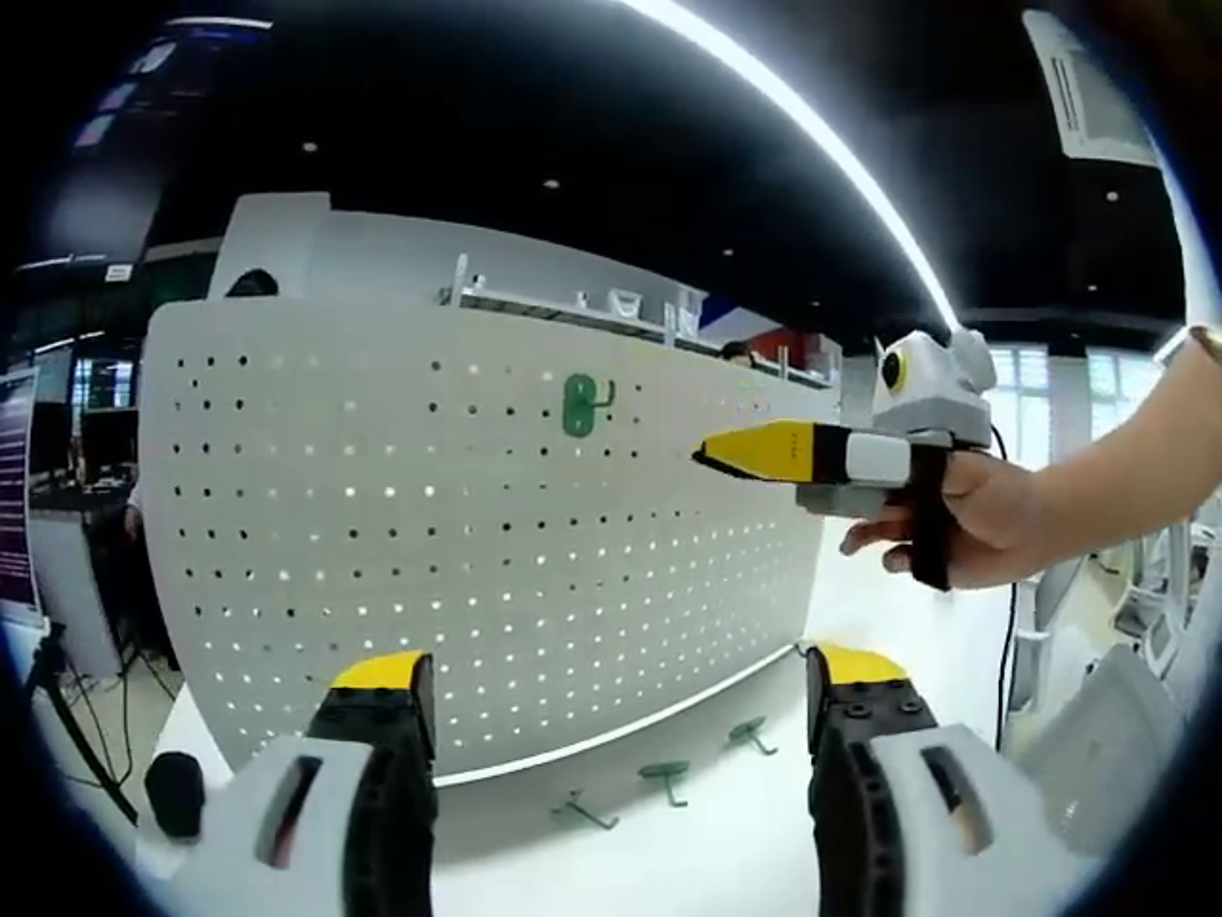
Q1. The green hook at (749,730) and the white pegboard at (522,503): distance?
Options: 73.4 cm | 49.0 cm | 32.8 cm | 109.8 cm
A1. 32.8 cm

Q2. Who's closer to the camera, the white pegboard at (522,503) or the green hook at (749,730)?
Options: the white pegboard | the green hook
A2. the white pegboard

